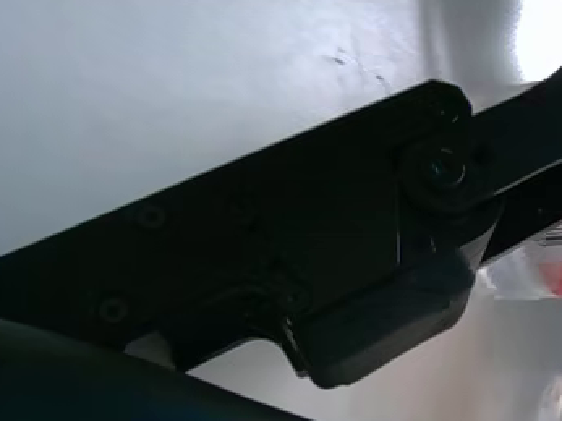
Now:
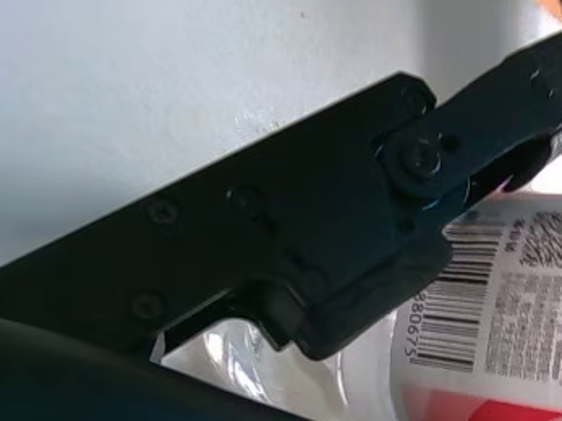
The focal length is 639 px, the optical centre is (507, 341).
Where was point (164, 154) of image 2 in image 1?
[272, 120]
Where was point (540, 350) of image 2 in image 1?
out of view
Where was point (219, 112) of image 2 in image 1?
[297, 69]
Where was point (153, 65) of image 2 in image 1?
[245, 44]
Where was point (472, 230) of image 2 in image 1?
out of view
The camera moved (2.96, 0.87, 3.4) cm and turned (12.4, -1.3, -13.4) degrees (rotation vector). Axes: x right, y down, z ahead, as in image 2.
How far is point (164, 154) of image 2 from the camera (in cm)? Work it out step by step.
In image 1: (272, 120)
Lens distortion: small
With the camera's turn undone = (272, 120) rotated by (-12.4, 1.3, 13.4) degrees = (339, 223)
Parallax in x = 339 − 164 = 175 px
Pixels from centre = 339 − 507 = -168 px
Depth = (focal length × move right − pixels from centre × move ahead) / parallax = (639 × 2.96 − (-168) × 3.4) / 175 = (1891.44 − (-571.2)) / 175 = 2462.64 / 175 = 14.1 cm
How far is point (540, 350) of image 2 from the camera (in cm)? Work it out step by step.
In image 1: out of view, so can't triangulate
Estimated depth ≈ 10.1 cm
